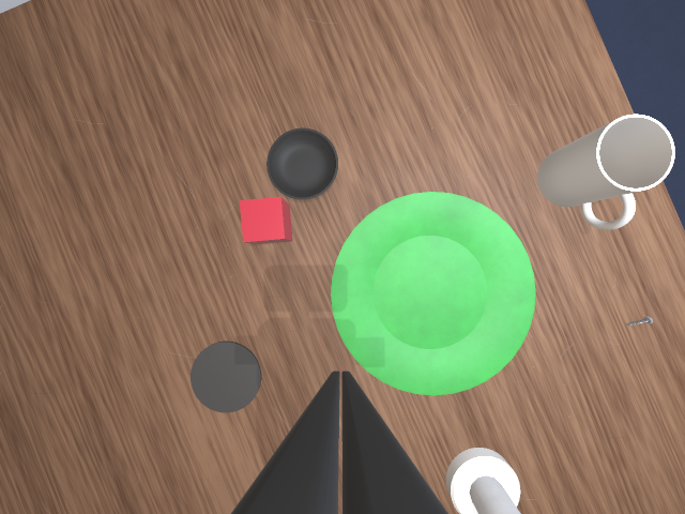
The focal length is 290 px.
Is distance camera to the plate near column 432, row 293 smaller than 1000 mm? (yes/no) Yes.
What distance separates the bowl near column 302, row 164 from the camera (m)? I'd say 0.390 m.
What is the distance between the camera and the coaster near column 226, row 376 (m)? It's roughly 0.391 m from the lens.
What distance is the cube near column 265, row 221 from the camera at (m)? That's 0.344 m.
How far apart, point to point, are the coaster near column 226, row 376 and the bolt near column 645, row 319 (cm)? It comes to 56.5 cm.
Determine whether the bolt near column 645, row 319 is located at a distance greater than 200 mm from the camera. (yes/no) Yes.
